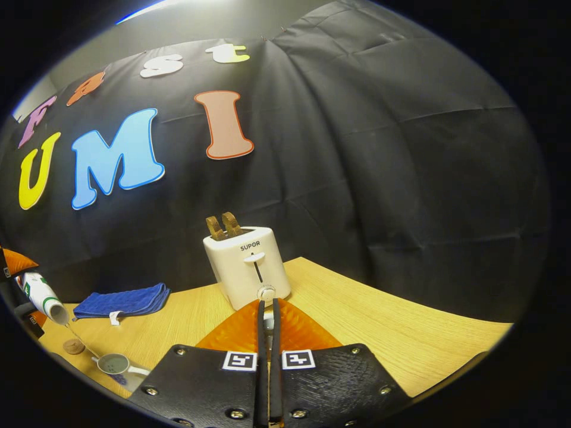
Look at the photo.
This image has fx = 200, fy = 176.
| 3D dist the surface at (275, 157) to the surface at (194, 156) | 10.1 in. |
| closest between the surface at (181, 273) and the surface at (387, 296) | The surface at (387, 296). |
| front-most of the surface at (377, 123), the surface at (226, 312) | The surface at (226, 312). |
